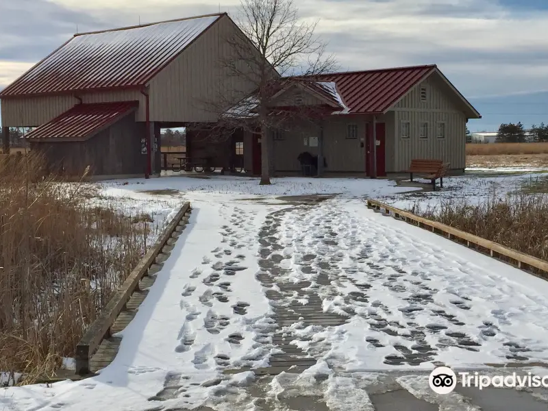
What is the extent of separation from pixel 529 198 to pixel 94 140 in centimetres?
1823

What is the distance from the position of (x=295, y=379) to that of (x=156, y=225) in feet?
29.6

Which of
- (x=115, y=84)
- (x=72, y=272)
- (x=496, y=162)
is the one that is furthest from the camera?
(x=496, y=162)

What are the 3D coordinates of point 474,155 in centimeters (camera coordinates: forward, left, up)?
(5983, -1725, 428)

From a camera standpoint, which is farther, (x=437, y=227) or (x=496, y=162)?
(x=496, y=162)

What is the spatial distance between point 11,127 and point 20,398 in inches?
1293

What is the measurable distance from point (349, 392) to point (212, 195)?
16.4m

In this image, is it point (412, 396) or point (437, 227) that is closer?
point (412, 396)

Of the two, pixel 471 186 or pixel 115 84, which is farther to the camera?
pixel 115 84

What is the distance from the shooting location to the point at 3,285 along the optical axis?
26.5 feet

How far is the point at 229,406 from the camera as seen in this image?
16.1 feet

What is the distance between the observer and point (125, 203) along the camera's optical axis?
1761cm

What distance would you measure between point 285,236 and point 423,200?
7537 millimetres

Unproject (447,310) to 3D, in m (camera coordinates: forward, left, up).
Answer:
(7.38, -1.85, -1.12)

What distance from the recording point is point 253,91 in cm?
2867

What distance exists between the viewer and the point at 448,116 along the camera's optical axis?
1211 inches

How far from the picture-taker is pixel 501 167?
3967 cm

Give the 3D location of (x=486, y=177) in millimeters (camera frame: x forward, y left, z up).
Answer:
(29241, -8951, 1168)

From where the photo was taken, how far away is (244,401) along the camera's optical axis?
5.02m

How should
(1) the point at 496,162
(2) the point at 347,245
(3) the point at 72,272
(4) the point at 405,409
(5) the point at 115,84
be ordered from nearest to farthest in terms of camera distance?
1. (4) the point at 405,409
2. (3) the point at 72,272
3. (2) the point at 347,245
4. (5) the point at 115,84
5. (1) the point at 496,162

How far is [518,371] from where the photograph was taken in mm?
5537

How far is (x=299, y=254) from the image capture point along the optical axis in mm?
10773

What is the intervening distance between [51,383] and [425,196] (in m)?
16.5
